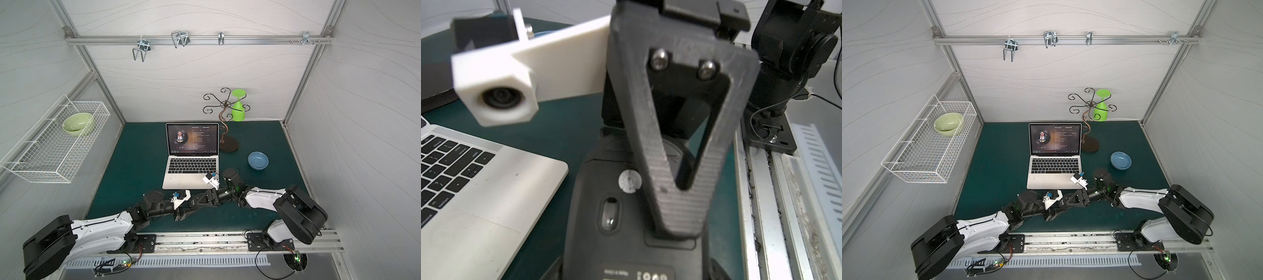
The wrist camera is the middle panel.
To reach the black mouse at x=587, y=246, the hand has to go left.
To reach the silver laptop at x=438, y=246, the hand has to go left.
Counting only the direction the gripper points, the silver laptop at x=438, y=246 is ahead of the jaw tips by 6 cm.
